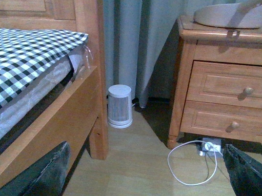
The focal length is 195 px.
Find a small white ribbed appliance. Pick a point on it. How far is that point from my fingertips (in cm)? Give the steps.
Where the fingertips would meet: at (146, 150), depth ≈ 10.2 cm
Small white ribbed appliance: at (120, 105), depth ≈ 92.6 cm
Forward = object depth - fingertip depth = 92.6 - 10.2 = 82.4 cm
Right of the fingertips ≈ -5.1 cm
Down from the fingertips ≈ -3.8 cm
Distance = √(forward² + right² + down²) = √(82.4² + (-5.1)² + (-3.8)²) = 82.6 cm
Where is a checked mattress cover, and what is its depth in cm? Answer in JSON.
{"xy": [12, 58], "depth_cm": 30.2}
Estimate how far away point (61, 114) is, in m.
0.37
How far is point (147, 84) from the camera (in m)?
1.05
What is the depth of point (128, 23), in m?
0.87
